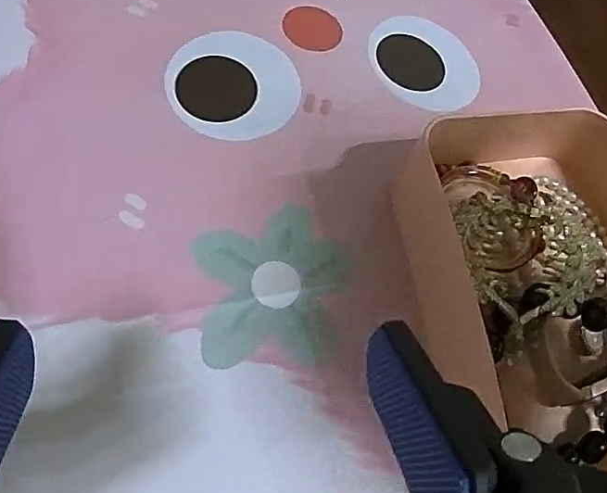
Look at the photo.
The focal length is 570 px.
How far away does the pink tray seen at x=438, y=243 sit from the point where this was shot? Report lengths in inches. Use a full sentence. The z-distance from the camera to the pink tray seen at x=438, y=243 is 8.9 inches.
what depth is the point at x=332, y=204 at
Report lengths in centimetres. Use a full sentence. Relative to the camera, the point at x=332, y=204 sits at a depth of 26.0 centimetres.
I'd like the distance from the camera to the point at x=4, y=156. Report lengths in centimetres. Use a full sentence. The camera sees the point at x=4, y=156 at a depth of 23.5 centimetres.
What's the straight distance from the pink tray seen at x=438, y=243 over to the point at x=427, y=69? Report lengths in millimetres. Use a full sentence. Between the pink tray seen at x=438, y=243 and the point at x=427, y=69, the distance is 125 millimetres.
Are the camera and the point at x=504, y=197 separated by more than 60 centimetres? no
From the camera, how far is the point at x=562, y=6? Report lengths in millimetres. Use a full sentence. The point at x=562, y=6 is at a depth of 1382 millimetres.
